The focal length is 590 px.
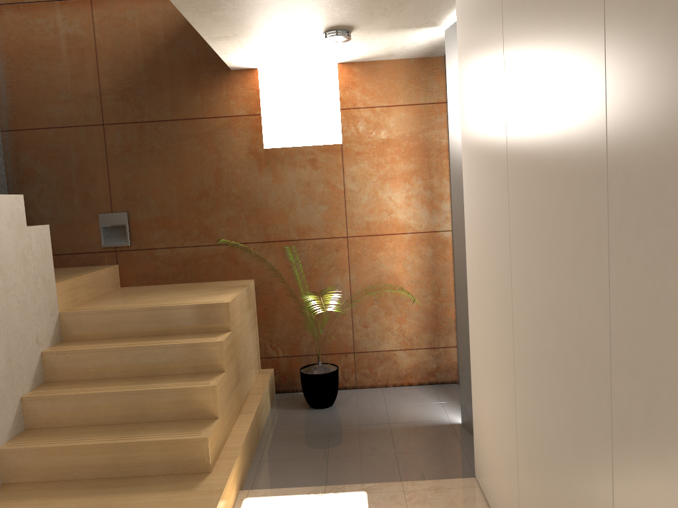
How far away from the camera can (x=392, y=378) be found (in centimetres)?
465

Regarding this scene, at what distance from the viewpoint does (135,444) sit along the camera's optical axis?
114 inches

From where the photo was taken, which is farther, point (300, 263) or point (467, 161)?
point (300, 263)

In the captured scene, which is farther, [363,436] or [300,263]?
[300,263]

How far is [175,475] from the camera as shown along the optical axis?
290cm

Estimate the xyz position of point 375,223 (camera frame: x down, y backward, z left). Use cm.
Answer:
(-23, -453, -28)

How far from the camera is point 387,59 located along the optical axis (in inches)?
173

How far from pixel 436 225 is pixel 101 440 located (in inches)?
109

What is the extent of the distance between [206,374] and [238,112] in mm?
2082

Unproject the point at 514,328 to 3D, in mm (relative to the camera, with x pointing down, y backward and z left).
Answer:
(273, -2150, -641)

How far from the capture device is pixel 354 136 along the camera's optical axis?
447cm

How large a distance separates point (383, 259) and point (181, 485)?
91.8 inches

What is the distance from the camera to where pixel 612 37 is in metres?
1.25

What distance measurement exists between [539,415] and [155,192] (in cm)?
347

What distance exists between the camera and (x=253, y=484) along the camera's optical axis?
3.19 m

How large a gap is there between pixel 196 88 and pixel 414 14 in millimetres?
1867

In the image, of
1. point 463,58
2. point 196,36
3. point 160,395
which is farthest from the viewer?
point 196,36

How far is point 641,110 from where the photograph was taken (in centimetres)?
115

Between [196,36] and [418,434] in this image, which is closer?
[418,434]

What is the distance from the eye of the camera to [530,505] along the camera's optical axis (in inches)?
82.1

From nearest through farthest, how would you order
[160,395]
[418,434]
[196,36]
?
[160,395]
[418,434]
[196,36]

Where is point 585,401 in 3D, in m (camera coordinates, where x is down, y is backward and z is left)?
(0.38, -1.52, -0.64)

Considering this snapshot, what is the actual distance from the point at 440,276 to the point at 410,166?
0.89 metres
